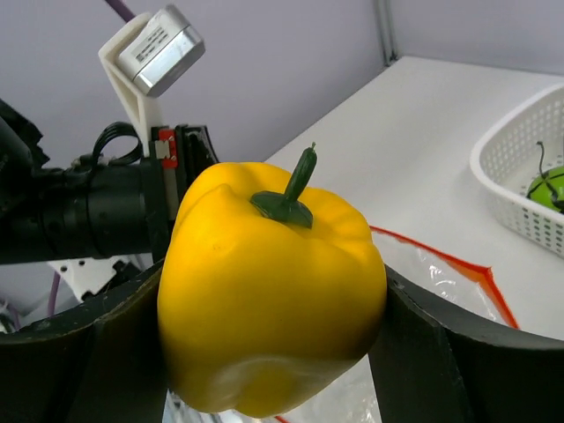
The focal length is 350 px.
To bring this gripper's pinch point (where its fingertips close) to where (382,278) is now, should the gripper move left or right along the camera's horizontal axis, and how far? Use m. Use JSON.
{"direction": "right", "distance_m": 0.034}

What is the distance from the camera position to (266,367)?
3.83 inches

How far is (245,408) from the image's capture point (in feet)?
0.390

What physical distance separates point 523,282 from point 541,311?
3.6 cm

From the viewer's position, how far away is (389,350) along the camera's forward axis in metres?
0.107

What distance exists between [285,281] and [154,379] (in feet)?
0.182

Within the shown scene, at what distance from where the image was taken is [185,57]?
174 mm

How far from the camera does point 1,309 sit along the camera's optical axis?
634 mm

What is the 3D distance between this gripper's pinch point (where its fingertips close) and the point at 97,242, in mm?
114

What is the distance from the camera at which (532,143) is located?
46.8 cm

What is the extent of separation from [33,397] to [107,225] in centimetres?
15.0

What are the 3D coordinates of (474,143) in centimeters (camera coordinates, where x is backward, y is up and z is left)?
(-55.0, 11.4, -30.9)

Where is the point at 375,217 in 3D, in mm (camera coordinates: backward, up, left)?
(-520, -4, -141)

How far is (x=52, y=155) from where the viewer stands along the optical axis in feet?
1.935

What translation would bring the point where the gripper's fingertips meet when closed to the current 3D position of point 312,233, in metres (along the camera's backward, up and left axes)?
(0.043, 0.014, -0.013)

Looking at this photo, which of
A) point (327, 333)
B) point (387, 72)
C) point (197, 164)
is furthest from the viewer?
point (387, 72)

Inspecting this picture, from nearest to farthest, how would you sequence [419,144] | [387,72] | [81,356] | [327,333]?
[81,356]
[327,333]
[419,144]
[387,72]

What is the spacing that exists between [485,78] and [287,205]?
2.356ft

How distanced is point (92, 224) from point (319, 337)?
6.13 inches

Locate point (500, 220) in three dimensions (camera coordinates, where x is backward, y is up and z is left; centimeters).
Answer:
(-42.7, -0.8, -27.3)

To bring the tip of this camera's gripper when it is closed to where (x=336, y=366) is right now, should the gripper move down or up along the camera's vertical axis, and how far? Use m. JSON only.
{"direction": "down", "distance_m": 0.023}

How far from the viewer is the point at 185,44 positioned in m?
0.172

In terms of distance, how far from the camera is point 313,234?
0.106m

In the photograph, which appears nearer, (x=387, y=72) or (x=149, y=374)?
(x=149, y=374)

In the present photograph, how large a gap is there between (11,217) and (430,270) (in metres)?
0.419

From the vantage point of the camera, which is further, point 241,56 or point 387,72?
point 387,72

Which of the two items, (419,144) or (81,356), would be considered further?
(419,144)
